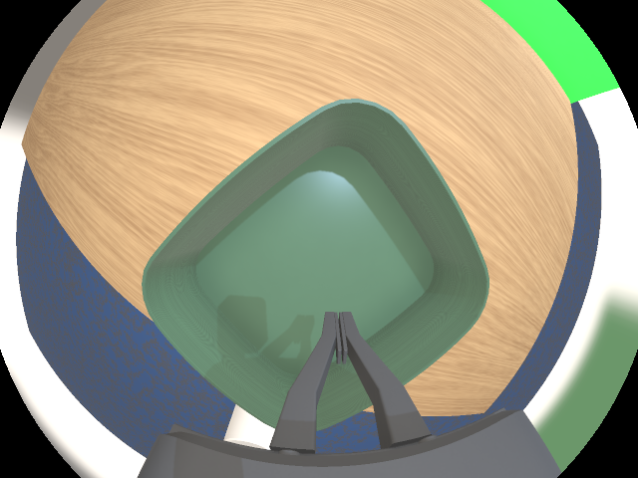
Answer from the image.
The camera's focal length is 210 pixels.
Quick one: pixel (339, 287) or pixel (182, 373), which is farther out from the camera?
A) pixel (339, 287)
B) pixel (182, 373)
B
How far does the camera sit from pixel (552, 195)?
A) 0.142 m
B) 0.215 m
B
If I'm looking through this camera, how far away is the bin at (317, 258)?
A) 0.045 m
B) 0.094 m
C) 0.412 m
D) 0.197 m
D
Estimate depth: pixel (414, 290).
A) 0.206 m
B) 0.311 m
A
